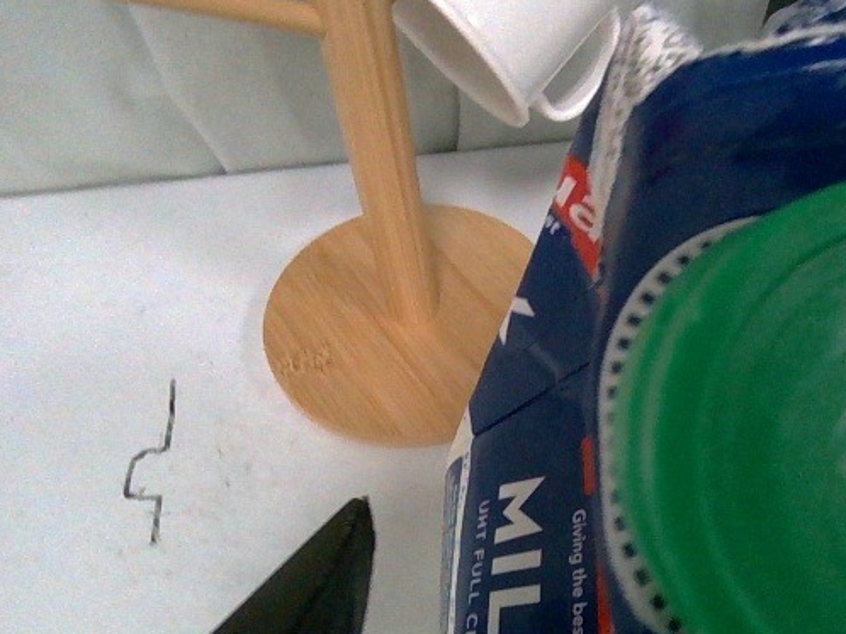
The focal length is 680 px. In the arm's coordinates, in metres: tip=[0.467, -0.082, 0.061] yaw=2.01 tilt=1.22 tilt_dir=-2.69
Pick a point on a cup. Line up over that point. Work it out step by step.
Cup: at (501, 16)
Spot straight below the gripper: (559, 530)
Error right in the image ≈ -0.011 m
Error up in the image ≈ 0.137 m
Image right, in the arm's axes = (cos(yaw), sin(yaw)) = (cos(2.01), sin(2.01)) = (-0.425, 0.905)
Image up, in the arm's axes = (-sin(yaw), cos(yaw)) = (-0.905, -0.425)
Move = error right × image right + error up × image up = -0.011 × (-0.425, 0.905) + 0.137 × (-0.905, -0.425) = (-0.119, -0.068) m
Target = tip + move = (0.467, -0.082) + (-0.119, -0.068) = (0.348, -0.150) m
Length of the move = √((-0.119)² + (-0.068)²) = 0.137 m
Lined up to begin with (within 0.02 m)? 0.137 ≥ 0.02, so no
